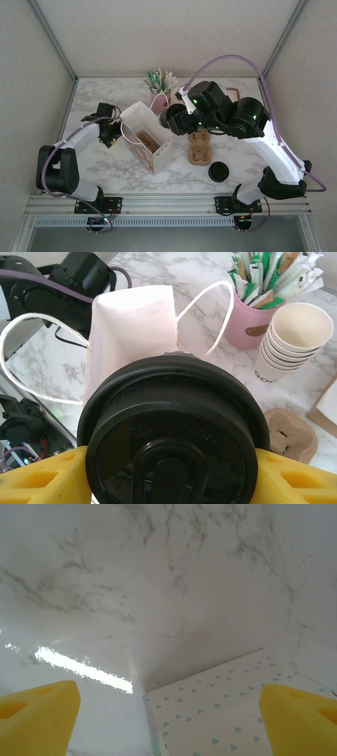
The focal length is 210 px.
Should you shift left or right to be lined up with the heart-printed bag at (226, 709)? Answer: Right, I think.
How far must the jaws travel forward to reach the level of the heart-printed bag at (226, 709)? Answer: Around 0.019 metres to go.
